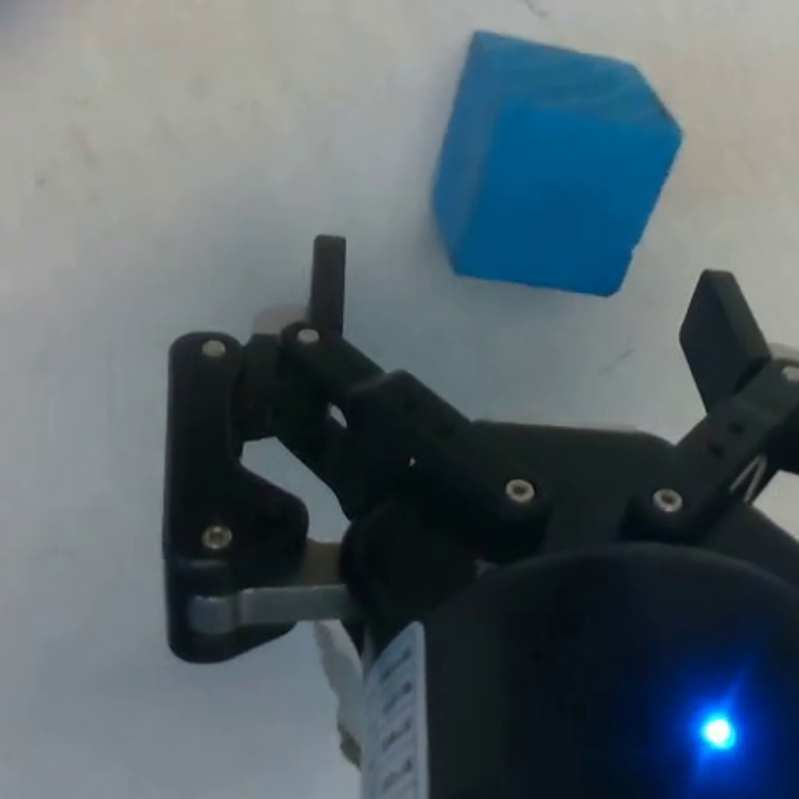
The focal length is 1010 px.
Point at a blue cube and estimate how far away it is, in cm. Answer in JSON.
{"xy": [563, 140], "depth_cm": 25.2}
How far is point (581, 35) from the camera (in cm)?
28.8
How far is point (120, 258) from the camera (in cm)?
31.9
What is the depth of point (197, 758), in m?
0.492
